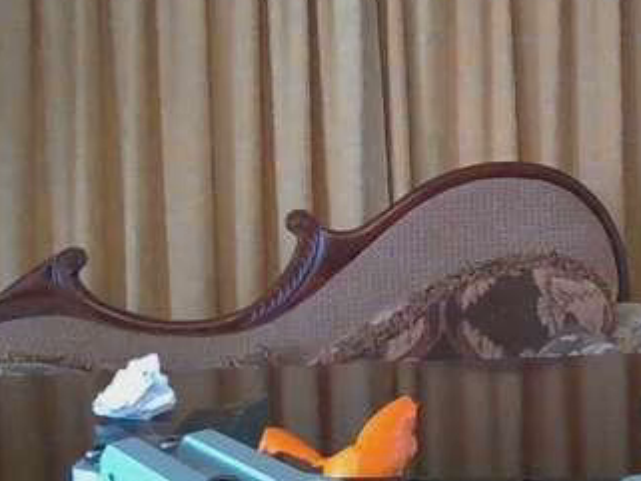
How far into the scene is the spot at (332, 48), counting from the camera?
approx. 2.41 m
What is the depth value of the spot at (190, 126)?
approx. 2.47 m
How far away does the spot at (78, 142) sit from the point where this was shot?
approx. 2.49 m
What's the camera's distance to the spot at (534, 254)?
approx. 1.65 m
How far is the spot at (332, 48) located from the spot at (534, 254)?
approx. 1.07 m
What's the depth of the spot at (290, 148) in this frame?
approx. 2.43 m
